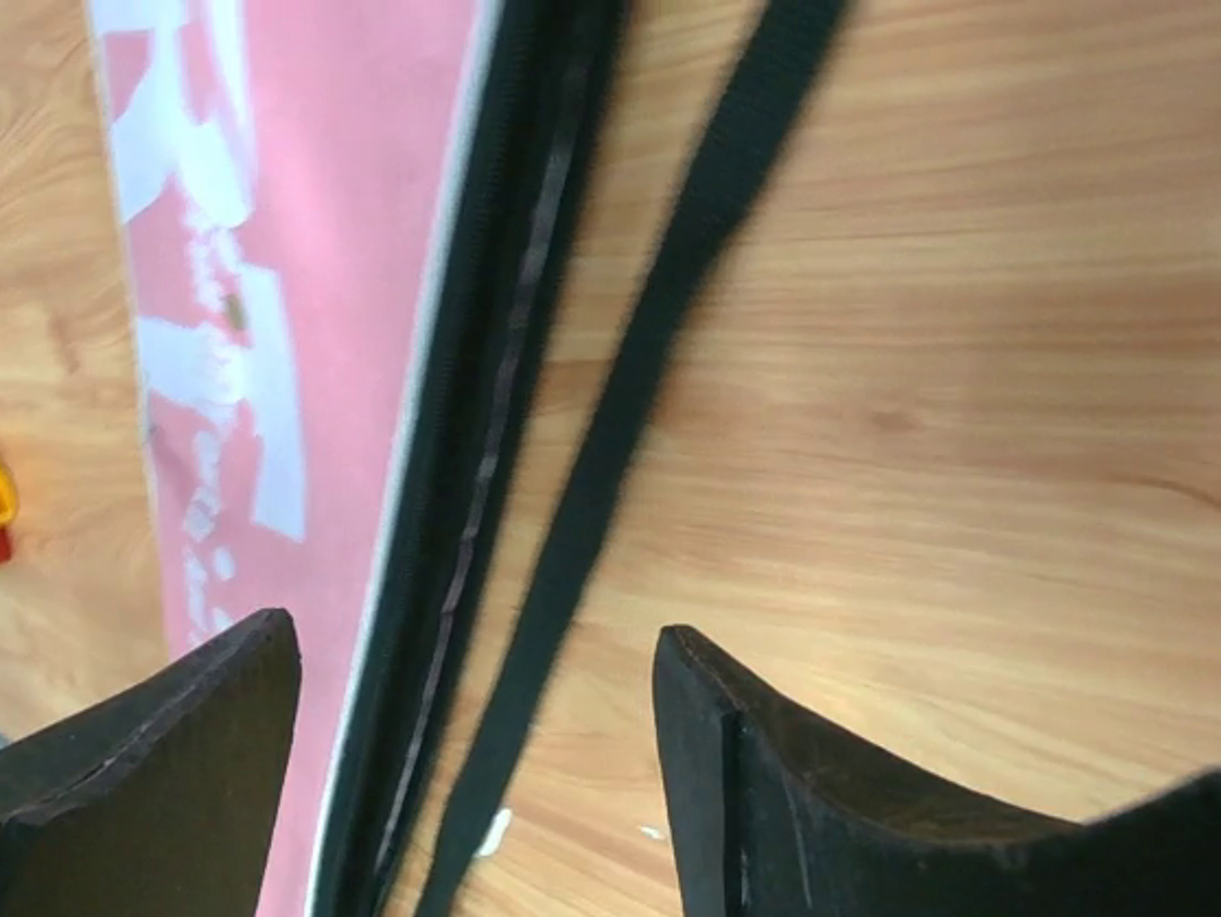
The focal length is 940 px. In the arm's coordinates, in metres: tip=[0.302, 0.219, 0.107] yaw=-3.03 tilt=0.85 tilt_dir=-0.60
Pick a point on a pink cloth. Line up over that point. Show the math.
Pink cloth: pixel (283, 99)
Spot straight below the gripper: (748, 488)
Offset right in the picture ≈ -0.129 m
Offset up in the picture ≈ 0.086 m
Picture right, in the arm's axes = (cos(yaw), sin(yaw)) = (cos(-3.03), sin(-3.03)) = (-0.994, -0.111)
Picture up, in the arm's axes = (-sin(yaw), cos(yaw)) = (0.111, -0.994)
Move = offset right × picture right + offset up × picture up = -0.129 × (-0.994, -0.111) + 0.086 × (0.111, -0.994) = (0.138, -0.071) m
Goal = tip + move = (0.302, 0.219) + (0.138, -0.071) = (0.440, 0.148) m
Length of the move = √(0.138² + (-0.071)²) = 0.155 m
Lined up to begin with (within 0.02 m)? 0.155 ≥ 0.02, so no
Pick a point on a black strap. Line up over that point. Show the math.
Black strap: pixel (766, 88)
Spot straight below the gripper: (748, 488)
Offset right in the picture ≈ -0.002 m
Offset up in the picture ≈ 0.083 m
Picture right, in the arm's axes = (cos(yaw), sin(yaw)) = (cos(-3.03), sin(-3.03)) = (-0.994, -0.111)
Picture up, in the arm's axes = (-sin(yaw), cos(yaw)) = (0.111, -0.994)
Move = offset right × picture right + offset up × picture up = -0.002 × (-0.994, -0.111) + 0.083 × (0.111, -0.994) = (0.011, -0.082) m
Goal = tip + move = (0.302, 0.219) + (0.011, -0.082) = (0.313, 0.137) m
Length of the move = √(0.011² + (-0.082)²) = 0.083 m
Lined up to begin with (within 0.02 m)? 0.083 ≥ 0.02, so no
